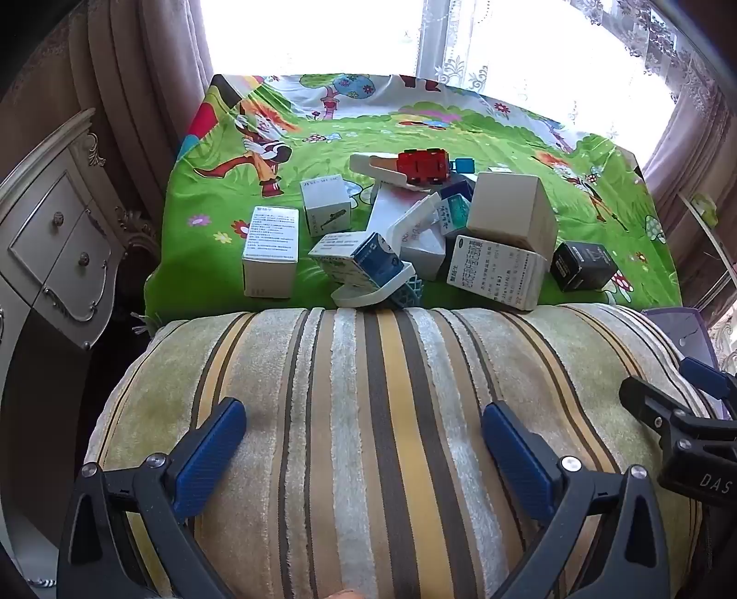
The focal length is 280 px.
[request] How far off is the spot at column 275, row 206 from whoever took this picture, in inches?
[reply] Around 11.1 inches.
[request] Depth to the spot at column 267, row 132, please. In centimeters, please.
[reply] Its depth is about 36.5 centimeters.
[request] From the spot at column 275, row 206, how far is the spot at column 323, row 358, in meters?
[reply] The distance is about 0.225 meters.
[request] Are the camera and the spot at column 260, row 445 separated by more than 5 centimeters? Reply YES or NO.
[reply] YES
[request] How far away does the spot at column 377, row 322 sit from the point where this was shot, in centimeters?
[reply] Roughly 15.1 centimeters from the viewpoint.
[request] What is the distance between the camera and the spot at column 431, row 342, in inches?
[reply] Maybe 5.2 inches.
